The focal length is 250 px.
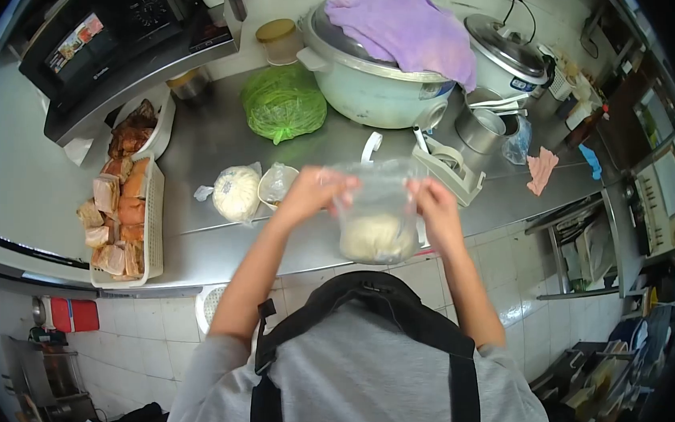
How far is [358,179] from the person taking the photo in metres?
0.353

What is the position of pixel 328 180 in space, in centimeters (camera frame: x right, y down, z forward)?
(-1.2, -4.4, 35.4)

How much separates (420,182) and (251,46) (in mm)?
757

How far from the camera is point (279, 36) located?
57.1 centimetres

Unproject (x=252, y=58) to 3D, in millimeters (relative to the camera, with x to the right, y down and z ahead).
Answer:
(-296, -548, 718)

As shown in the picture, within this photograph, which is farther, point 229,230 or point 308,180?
point 229,230

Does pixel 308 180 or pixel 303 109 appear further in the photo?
pixel 303 109

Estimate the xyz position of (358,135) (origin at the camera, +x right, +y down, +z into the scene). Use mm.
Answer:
(61, -216, 680)

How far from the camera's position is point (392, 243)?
0.400 metres

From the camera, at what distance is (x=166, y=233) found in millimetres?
581

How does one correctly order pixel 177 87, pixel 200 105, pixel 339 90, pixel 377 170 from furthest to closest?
pixel 200 105 → pixel 177 87 → pixel 339 90 → pixel 377 170

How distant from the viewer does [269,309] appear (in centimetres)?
25.8

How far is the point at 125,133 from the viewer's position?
532 mm

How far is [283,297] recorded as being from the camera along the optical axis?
4.264ft

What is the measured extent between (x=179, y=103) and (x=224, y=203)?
1.670 feet

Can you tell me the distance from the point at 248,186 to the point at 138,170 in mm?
353

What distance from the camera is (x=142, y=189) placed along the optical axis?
19.84 inches

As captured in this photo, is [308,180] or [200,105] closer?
[308,180]

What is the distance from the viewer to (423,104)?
530 millimetres

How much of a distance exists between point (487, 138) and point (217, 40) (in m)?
0.731

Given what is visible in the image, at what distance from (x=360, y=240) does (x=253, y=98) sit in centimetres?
46.5

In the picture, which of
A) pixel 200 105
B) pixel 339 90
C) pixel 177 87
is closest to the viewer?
pixel 339 90

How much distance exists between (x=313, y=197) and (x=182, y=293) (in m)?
1.209
